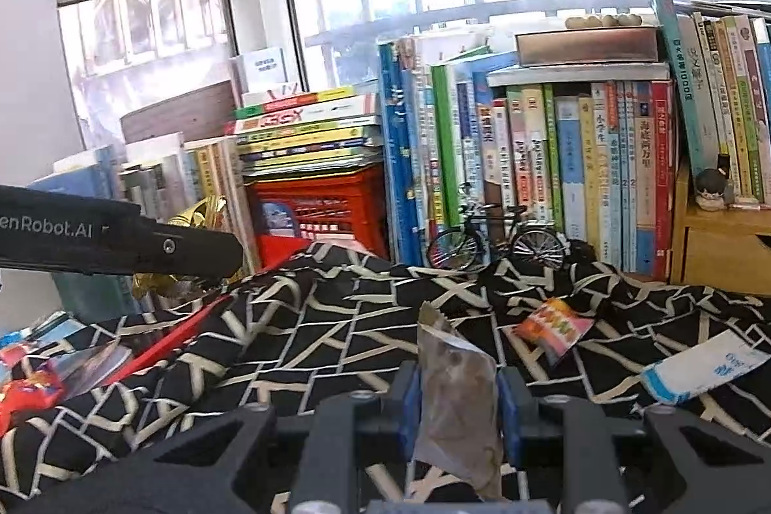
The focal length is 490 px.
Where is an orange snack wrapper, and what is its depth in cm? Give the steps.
Position in the image: (554, 328)
Edges: (538, 347), (568, 306)
Apparent span = sqrt((568 - 538)^2 + (347 - 306)^2) = 51 px
Actual span ≈ 4.8 cm
Depth = focal length * actual span / apparent span = 490 * 4.8 / 51 = 46.1 cm
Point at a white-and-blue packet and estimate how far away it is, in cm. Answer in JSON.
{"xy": [703, 366], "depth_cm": 38.6}
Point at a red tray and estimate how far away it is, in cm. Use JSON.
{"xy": [180, 335], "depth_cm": 46.8}
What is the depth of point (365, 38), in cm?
88.1
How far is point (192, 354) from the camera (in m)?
0.434
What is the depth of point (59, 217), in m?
0.094
